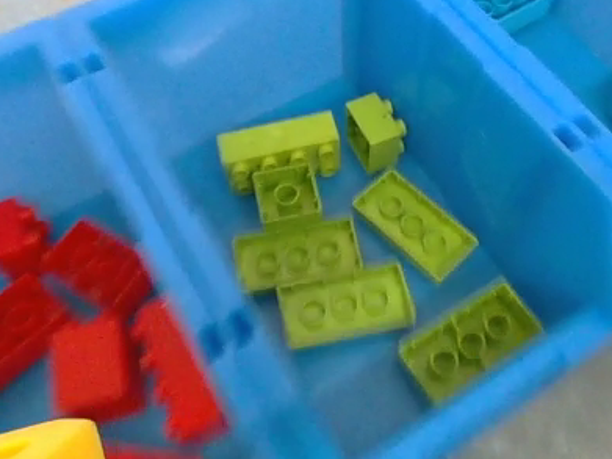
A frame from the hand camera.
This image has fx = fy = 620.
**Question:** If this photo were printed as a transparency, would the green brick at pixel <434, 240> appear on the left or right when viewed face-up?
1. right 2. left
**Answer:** 1

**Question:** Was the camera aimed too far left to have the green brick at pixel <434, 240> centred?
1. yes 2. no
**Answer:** 1

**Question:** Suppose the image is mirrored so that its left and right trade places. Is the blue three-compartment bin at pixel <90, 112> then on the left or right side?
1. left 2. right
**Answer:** 2

